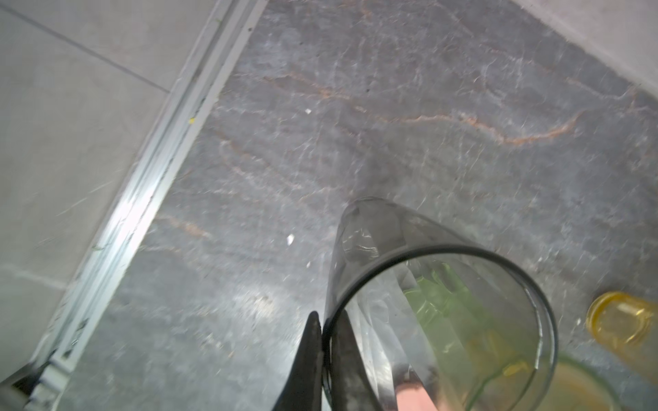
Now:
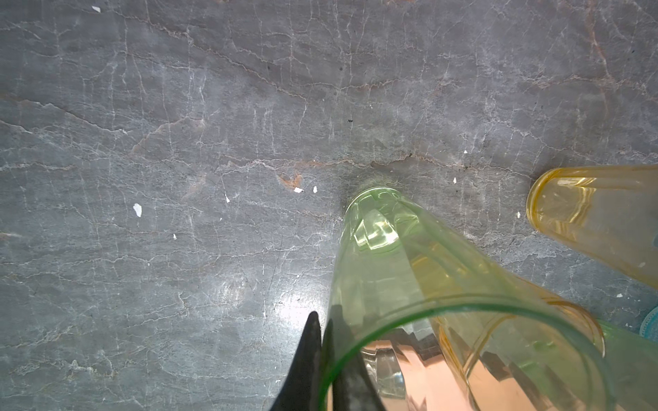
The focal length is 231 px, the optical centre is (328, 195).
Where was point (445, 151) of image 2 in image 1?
[523, 254]
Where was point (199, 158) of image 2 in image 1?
[342, 215]
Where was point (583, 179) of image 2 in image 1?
[642, 310]
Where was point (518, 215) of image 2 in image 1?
[578, 321]
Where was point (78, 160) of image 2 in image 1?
[264, 198]
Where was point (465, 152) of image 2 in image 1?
[540, 259]
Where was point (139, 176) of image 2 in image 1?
[298, 217]
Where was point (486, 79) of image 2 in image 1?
[565, 210]
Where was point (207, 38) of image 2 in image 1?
[370, 141]
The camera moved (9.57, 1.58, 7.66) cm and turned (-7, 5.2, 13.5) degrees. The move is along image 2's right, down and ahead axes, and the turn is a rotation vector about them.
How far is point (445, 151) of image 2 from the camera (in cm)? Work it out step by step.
In image 1: (523, 254)
Lens distortion: small
Corrected for the turn = (523, 254) rotated by (7, -5.2, -13.5) degrees = (492, 181)
Parallax in x = 492 - 445 = 47 px
Pixels from centre = 492 - 328 = 164 px
Depth = (focal length · move right - pixels from centre · move ahead) / parallax = (231 · 9.57 - 164 · 7.66) / 47 = (2210.67 - 1256.24) / 47 = 954.43 / 47 = 20.3 cm
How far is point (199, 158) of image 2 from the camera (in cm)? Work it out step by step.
In image 1: (342, 215)
Lens distortion: small
Corrected for the turn = (342, 215) rotated by (7, -5.2, -13.5) degrees = (322, 186)
Parallax in x = 322 - 199 = 123 px
Pixels from centre = 322 - 328 = -6 px
Depth = (focal length · move right - pixels from centre · move ahead) / parallax = (231 · 9.57 - (-6) · 7.66) / 123 = (2210.67 - (-45.96)) / 123 = 2256.63 / 123 = 18.3 cm
